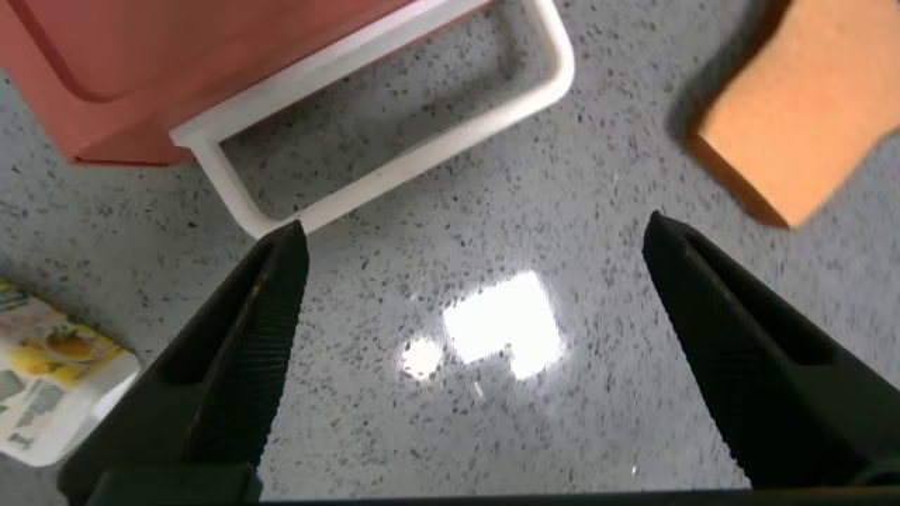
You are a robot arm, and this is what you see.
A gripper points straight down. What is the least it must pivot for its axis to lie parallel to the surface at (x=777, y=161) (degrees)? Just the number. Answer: 87
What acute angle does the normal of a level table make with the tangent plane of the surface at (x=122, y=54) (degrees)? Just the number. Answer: 80
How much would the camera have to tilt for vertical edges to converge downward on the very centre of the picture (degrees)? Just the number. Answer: 12
